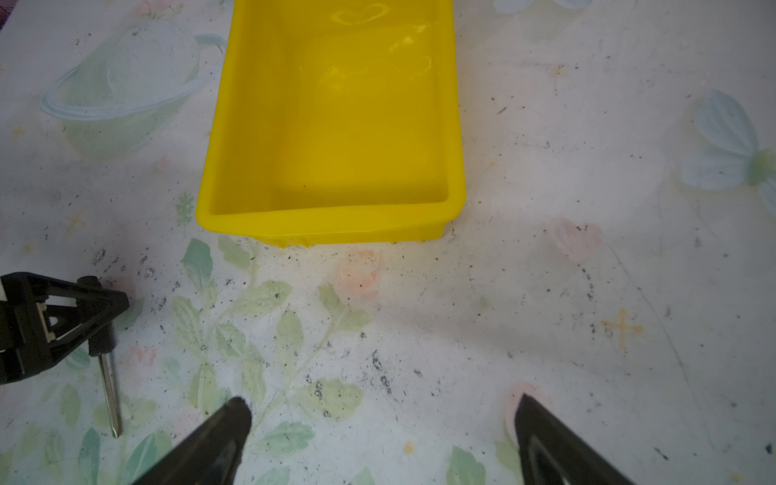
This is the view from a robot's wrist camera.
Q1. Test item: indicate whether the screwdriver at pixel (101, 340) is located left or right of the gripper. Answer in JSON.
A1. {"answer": "left"}

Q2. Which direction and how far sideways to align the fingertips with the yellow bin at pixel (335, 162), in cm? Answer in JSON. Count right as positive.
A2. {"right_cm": -4.0}

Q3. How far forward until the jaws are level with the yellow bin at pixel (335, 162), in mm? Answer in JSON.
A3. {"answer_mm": 206}

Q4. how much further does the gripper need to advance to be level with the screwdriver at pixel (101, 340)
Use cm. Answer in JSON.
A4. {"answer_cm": 12.9}

